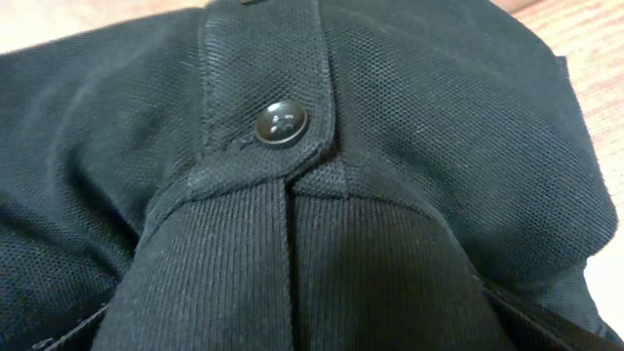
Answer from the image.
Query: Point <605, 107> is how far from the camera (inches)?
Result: The camera is 8.2 in from point <605, 107>.
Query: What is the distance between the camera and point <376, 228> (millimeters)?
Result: That's 67 mm.
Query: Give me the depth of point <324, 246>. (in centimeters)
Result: Somewhere near 6.5 cm.
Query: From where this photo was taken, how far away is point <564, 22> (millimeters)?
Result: It's 244 mm away.
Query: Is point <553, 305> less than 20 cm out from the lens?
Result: Yes.
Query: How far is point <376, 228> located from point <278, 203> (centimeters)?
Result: The distance is about 2.1 cm.
